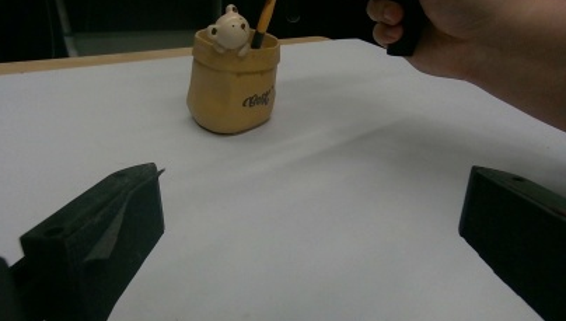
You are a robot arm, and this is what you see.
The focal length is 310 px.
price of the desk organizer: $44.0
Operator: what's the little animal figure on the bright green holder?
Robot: the holder's tan, not green; the figure's pale, maybe a frog or bear
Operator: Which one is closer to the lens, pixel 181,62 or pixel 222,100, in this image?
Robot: Pixel 222,100
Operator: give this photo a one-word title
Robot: tabletop
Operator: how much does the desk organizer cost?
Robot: $44.0
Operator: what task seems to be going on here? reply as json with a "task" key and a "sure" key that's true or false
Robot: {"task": "someone's hand is holding a dark object over a white table in front of the gripper, maybe to place it or hand it over", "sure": false}
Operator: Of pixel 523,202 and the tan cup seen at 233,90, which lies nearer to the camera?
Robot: Pixel 523,202
